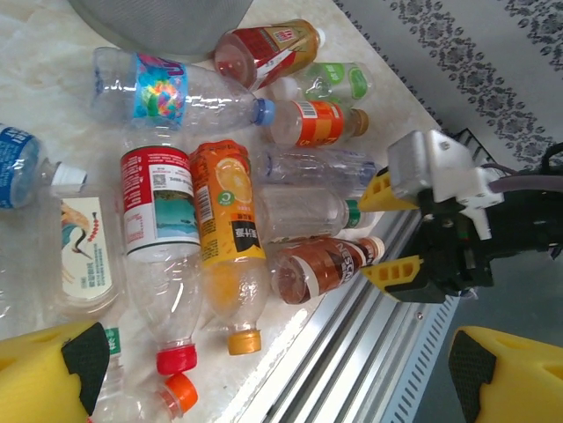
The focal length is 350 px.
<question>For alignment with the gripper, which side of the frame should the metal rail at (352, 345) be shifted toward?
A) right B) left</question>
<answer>B)</answer>
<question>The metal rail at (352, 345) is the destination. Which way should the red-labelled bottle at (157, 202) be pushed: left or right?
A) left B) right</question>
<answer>B)</answer>
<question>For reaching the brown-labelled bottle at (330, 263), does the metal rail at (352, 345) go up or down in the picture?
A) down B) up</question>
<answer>B)</answer>
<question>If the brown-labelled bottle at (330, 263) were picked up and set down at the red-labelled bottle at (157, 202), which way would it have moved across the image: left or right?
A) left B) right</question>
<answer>A)</answer>
